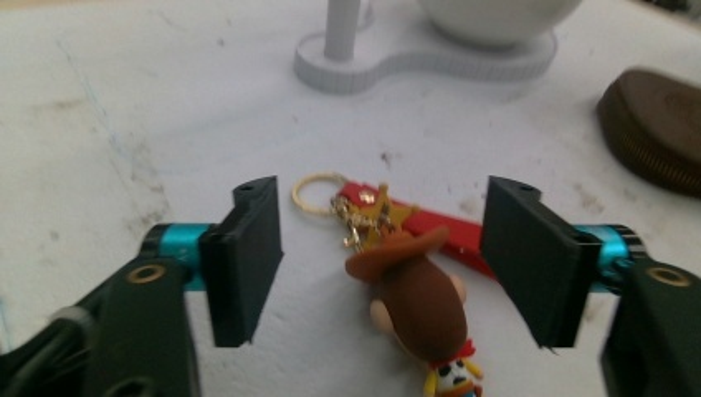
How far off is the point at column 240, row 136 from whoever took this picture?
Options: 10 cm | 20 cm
20 cm
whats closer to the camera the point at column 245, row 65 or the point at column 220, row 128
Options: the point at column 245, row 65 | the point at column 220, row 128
the point at column 220, row 128
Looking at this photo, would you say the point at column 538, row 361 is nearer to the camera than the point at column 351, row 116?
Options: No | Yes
Yes
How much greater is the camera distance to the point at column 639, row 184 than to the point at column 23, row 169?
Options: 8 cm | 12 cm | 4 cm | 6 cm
6 cm
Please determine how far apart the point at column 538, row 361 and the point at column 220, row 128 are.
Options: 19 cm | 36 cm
19 cm
